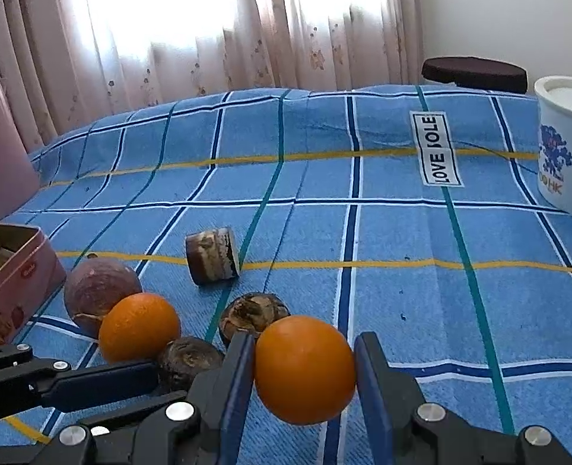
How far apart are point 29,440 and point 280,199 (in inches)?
10.37

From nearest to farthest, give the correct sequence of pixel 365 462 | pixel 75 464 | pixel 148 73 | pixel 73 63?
pixel 75 464 < pixel 365 462 < pixel 73 63 < pixel 148 73

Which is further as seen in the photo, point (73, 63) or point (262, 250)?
point (73, 63)

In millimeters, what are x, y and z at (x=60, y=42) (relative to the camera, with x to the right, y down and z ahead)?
(-701, -592, 854)

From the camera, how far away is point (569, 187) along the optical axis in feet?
0.738

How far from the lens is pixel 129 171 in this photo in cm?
42.8

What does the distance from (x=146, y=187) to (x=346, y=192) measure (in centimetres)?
22.6

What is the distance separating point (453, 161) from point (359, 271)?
174mm

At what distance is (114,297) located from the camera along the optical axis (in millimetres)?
190

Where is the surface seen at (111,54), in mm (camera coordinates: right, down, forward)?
(-571, -582, 991)

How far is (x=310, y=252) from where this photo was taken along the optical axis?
246 mm

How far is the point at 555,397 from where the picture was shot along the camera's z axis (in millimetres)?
121

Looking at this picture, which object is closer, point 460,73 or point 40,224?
point 40,224

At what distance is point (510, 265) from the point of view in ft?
0.655

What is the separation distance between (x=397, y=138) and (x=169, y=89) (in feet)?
3.703

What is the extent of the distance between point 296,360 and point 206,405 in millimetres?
35

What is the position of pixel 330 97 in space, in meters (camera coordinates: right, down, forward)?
(0.047, -0.145, 0.370)

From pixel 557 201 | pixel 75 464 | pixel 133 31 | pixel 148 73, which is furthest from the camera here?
pixel 148 73

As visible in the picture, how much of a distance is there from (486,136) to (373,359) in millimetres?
302

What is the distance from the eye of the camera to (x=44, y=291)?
24.9cm

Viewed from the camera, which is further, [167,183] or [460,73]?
[460,73]

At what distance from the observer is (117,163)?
0.446 m

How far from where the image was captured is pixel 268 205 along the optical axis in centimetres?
30.7
